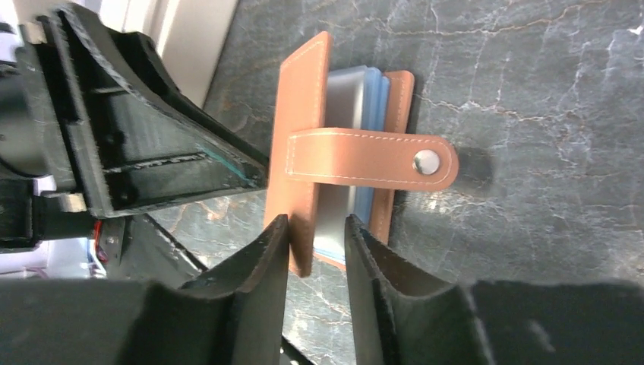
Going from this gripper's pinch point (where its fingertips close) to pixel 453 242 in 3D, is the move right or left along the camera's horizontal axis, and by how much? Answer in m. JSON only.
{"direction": "right", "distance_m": 0.060}

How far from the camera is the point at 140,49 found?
0.640ft

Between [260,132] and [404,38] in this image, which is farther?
[260,132]

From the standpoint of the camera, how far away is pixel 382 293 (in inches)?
2.62

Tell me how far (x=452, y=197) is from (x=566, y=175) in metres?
0.042

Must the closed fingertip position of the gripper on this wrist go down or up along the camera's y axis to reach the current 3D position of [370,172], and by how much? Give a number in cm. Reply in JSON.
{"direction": "up", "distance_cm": 2.1}

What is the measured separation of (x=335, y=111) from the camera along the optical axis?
0.160 metres

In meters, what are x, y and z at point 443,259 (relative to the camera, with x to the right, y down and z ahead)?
(0.055, 0.034, 0.147)

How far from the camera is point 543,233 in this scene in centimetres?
12.3

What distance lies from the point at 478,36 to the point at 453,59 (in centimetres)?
1.3

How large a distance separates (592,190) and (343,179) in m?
0.087

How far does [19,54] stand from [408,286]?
0.189m

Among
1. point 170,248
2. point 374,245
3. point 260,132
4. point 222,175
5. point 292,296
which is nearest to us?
point 374,245

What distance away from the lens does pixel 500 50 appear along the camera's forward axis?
0.437ft

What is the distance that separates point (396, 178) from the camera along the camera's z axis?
0.385 ft

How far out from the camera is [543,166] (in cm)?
12.3

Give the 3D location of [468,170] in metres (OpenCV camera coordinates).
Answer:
(0.064, -0.006, 0.140)

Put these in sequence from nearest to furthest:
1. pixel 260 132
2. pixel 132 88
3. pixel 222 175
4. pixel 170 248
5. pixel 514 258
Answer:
pixel 514 258
pixel 132 88
pixel 222 175
pixel 260 132
pixel 170 248

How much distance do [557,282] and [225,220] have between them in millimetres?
214

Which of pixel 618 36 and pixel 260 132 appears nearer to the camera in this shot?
pixel 618 36

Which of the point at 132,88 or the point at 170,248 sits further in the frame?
the point at 170,248

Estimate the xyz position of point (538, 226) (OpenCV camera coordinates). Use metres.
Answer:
(0.083, 0.016, 0.123)

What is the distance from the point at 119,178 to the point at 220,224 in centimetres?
10.5

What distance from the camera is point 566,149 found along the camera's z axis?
11.8 cm

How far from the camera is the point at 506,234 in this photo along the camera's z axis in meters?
0.131

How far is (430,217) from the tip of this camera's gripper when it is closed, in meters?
0.052

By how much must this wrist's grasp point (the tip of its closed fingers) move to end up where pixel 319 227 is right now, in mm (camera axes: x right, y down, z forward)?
(1, 6, 18)
